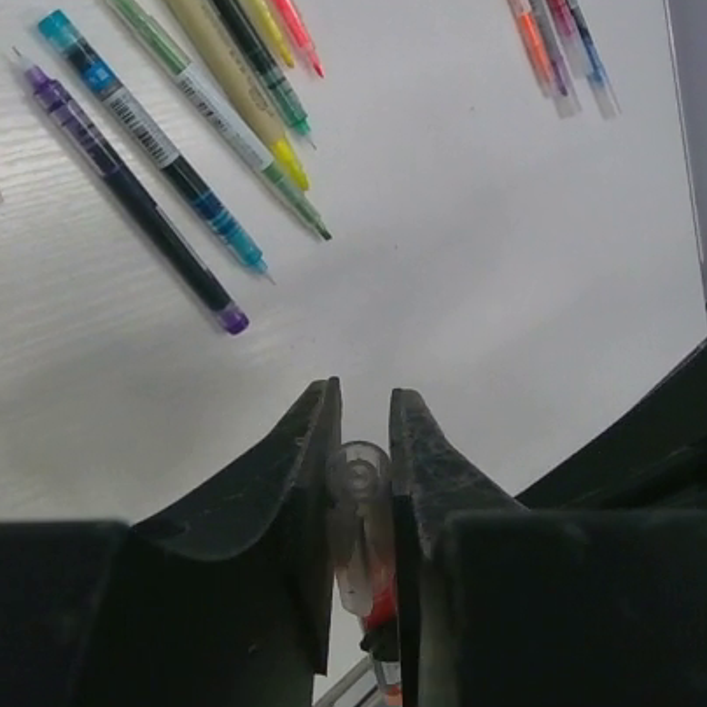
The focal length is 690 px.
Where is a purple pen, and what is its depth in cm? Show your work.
Position in the image: (51, 95)
Opposite edges: (15, 51), (242, 331)
Size in the image = sqrt((242 - 15)**2 + (331 - 51)**2) = 360 px
Real size ~ 12.1 cm
Depth = focal length * real size / size in the image = 690 * 12.1 / 360 = 23.2 cm
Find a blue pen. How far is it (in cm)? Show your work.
Position in the image: (60, 32)
Opposite edges: (46, 16), (266, 275)
Size in the image = sqrt((266 - 46)**2 + (275 - 16)**2) = 340 px
Real size ~ 11.7 cm
Depth = focal length * real size / size in the image = 690 * 11.7 / 340 = 23.7 cm
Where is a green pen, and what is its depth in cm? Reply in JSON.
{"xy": [137, 20], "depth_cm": 24.0}
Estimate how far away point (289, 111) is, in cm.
28.5
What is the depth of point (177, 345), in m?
0.26
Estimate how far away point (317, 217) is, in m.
0.30
